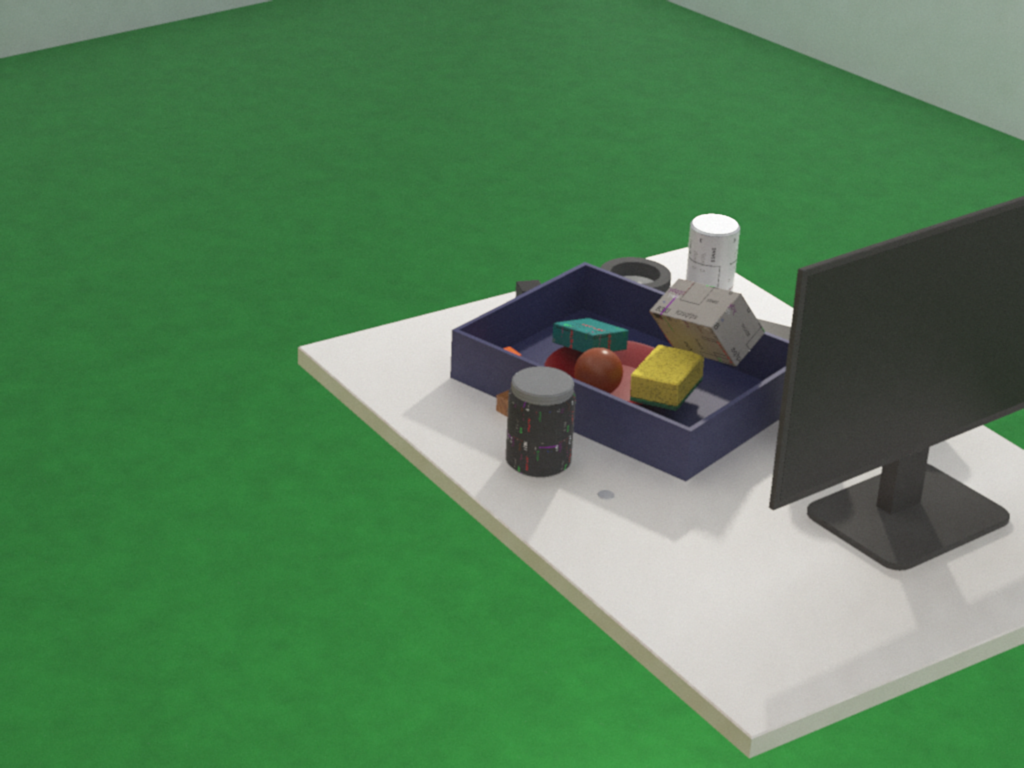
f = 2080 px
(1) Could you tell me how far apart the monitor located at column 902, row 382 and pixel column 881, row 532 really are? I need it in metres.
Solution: 0.20m
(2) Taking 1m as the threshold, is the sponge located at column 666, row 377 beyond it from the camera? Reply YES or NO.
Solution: YES
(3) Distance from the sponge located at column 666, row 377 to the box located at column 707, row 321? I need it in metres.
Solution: 0.09m
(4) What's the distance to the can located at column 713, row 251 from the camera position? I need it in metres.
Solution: 3.09m
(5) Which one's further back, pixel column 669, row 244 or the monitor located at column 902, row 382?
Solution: pixel column 669, row 244
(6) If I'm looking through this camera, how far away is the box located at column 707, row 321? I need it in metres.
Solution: 2.75m
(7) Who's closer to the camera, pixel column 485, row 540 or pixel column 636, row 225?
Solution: pixel column 485, row 540
